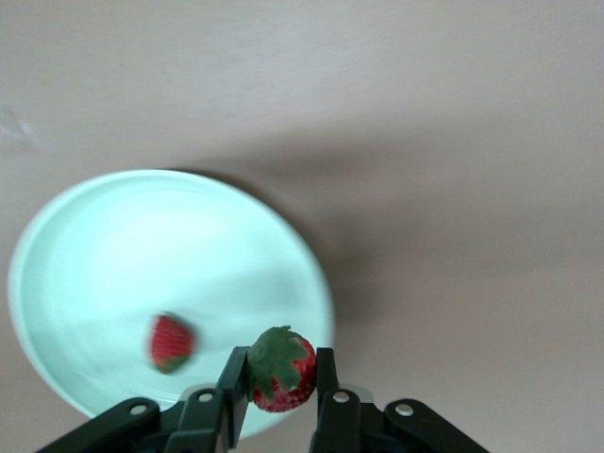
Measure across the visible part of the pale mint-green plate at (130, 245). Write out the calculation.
Physical size ≈ 18.6 cm
Edges: (17, 336), (293, 230)
Size in the image = √((293 - 17)² + (336 - 230)²) = 296 px
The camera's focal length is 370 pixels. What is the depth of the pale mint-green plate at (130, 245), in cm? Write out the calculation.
Depth = focal length × physical size / size in the image = 370 × 18.6 / 296 = 23.3 cm
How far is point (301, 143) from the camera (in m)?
0.221
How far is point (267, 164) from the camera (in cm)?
22.5
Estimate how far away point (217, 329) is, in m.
0.255
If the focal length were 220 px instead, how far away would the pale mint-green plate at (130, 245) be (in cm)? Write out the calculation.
Depth = focal length × physical size / size in the image = 220 × 18.6 / 296 = 13.8 cm
